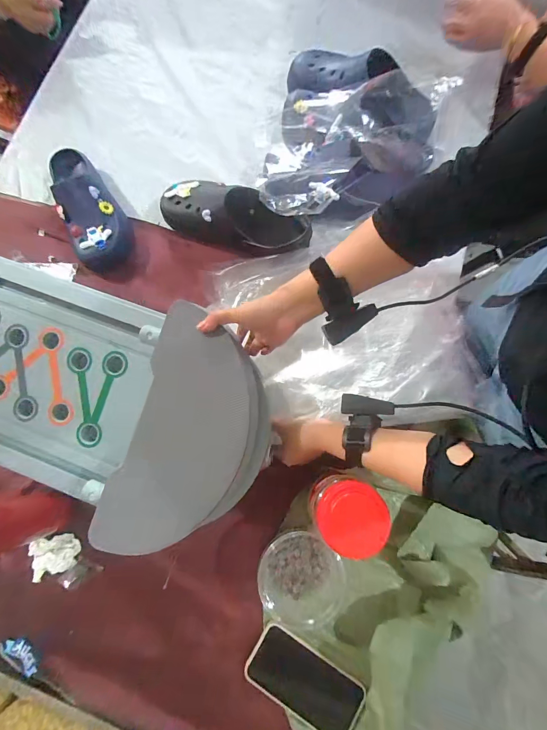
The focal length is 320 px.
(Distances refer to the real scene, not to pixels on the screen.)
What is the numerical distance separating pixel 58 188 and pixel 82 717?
775 mm

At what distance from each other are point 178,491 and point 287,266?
382mm

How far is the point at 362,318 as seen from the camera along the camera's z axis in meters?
0.410

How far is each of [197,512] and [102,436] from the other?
7.12 inches

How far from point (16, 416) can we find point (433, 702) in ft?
4.412

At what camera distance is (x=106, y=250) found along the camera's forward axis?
0.562 m

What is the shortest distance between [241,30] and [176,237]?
51.6 centimetres

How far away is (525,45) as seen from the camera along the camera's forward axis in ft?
1.873

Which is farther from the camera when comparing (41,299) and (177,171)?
(177,171)

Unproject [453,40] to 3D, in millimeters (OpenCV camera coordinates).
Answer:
(353, -636, 634)

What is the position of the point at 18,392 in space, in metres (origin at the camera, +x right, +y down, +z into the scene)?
(-0.375, 0.040, 0.476)

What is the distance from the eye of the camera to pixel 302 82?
0.618 metres

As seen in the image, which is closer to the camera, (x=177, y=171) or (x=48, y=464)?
(x=48, y=464)

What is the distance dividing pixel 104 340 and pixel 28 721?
487mm

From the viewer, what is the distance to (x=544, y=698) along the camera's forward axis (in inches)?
37.42

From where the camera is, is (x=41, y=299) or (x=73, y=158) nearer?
(x=41, y=299)

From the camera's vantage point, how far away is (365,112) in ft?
1.811

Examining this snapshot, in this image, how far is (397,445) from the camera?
15.30 inches

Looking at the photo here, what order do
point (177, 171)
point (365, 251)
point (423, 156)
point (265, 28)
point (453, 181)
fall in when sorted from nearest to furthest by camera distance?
point (453, 181) → point (365, 251) → point (423, 156) → point (177, 171) → point (265, 28)

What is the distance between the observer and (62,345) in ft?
1.563

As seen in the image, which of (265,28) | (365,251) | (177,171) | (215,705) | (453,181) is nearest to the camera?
(453,181)

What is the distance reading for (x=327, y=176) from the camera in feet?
1.749

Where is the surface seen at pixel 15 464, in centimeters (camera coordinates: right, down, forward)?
(-37.5, 14.5, 47.1)
